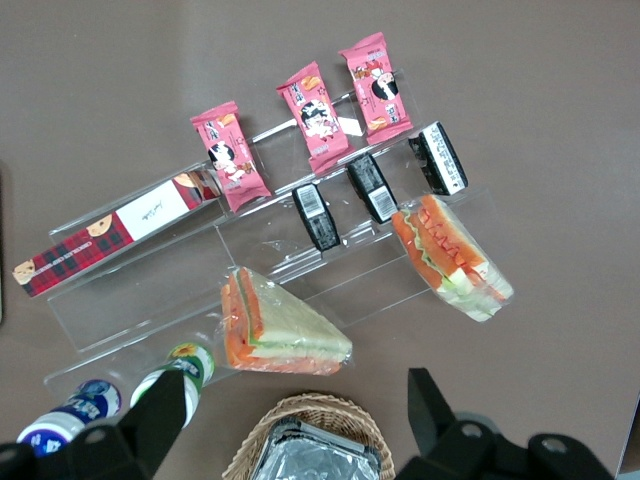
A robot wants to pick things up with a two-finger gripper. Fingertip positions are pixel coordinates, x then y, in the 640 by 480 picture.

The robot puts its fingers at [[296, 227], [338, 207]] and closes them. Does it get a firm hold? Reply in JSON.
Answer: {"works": true}

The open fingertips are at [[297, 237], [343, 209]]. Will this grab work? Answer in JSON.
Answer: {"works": true}

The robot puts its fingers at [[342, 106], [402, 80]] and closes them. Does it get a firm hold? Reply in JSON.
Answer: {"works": true}

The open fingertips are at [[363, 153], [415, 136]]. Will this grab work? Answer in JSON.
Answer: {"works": false, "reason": "slips"}

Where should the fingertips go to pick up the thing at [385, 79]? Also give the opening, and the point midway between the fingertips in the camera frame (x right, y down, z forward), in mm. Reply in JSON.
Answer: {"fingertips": [[346, 102], [398, 83]], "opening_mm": 70, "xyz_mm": [60, -186, 484]}

